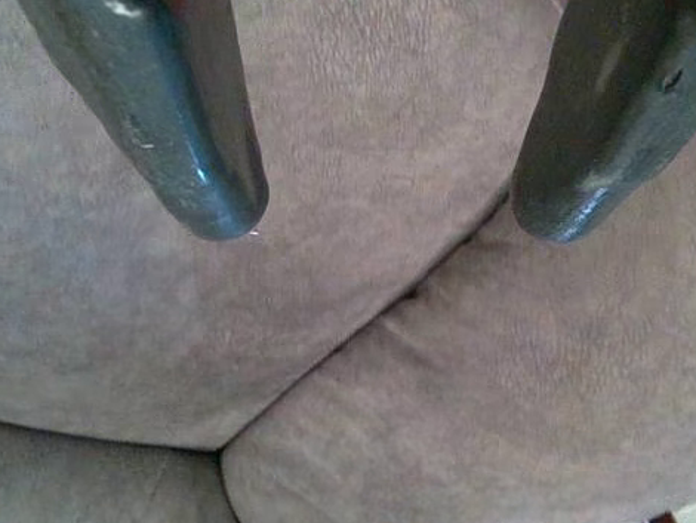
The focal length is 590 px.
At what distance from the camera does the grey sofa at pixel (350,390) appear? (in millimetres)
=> 463
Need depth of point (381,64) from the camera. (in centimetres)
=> 30.1
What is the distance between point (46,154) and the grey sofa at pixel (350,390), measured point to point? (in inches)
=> 10.6
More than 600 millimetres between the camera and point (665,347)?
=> no
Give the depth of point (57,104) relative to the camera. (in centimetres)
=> 28.9
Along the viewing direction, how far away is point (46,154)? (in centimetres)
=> 30.7
